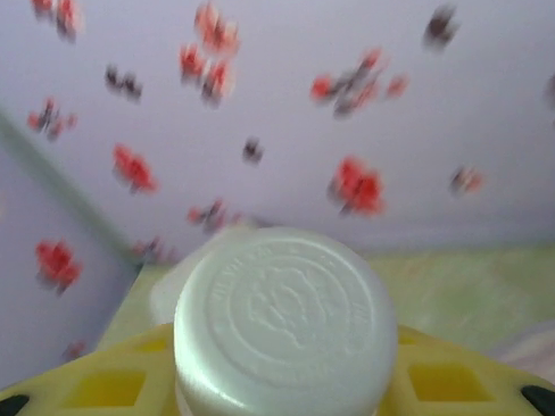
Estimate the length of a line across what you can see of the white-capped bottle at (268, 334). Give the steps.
Physical span ≈ 3.2 cm
Edge pixels: (174, 334), (396, 334)
Span in pixels = 396 - 174 = 222 px
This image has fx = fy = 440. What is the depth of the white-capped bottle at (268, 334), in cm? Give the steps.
Depth = focal length · physical span / span in pixels = 440 · 3.2 / 222 = 6.3 cm
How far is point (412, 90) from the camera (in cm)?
55.1
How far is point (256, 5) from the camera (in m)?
0.544
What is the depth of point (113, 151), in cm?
82.6
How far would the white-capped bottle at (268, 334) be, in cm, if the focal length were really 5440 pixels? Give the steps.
Depth = focal length · physical span / span in pixels = 5440 · 3.2 / 222 = 78.4 cm
